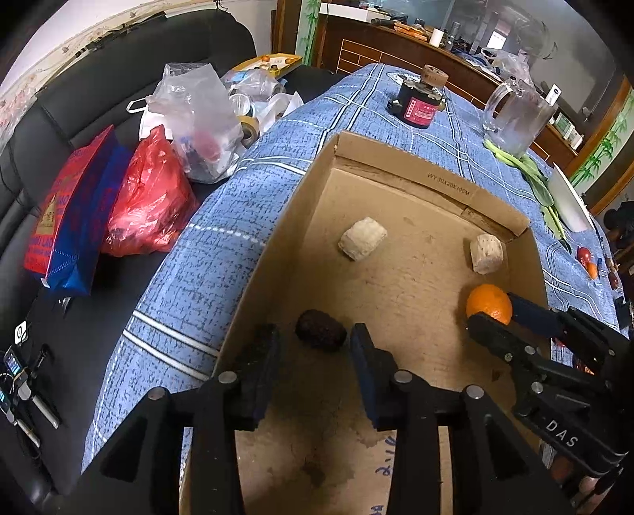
The distance between the lens and the spot at (134, 321) is 4.5 inches.
The distance between the lens and the spot at (473, 397) is 2.3 inches.
The distance between the lens and the spot at (476, 137) is 12.0 inches.
The distance between the lens and the spot at (504, 308) is 4.9 inches.
